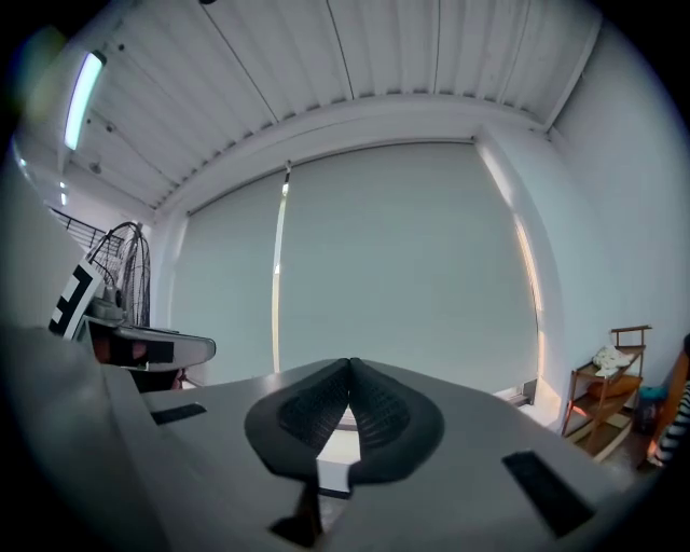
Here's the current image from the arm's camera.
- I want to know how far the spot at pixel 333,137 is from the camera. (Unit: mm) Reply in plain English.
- The distance from the camera to the spot at pixel 333,137 is 1269 millimetres.
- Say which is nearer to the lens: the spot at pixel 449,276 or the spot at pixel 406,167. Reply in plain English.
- Between the spot at pixel 449,276 and the spot at pixel 406,167, the lens is nearest to the spot at pixel 449,276.
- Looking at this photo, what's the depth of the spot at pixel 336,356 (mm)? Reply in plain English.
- From the look of it, the spot at pixel 336,356 is 1005 millimetres from the camera.
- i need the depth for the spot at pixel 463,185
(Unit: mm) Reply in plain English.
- From where the picture was taken, the spot at pixel 463,185 is about 1052 millimetres away.
